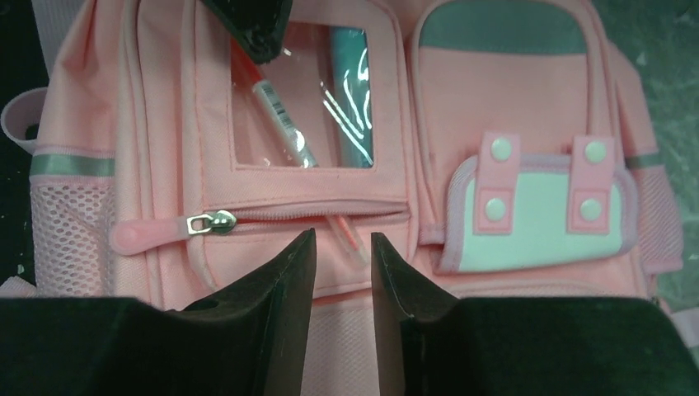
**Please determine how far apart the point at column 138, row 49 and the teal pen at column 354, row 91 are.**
about 4.0 inches

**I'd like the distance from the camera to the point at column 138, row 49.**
about 6.4 inches

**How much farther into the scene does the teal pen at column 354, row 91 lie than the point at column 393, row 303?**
about 4.2 inches

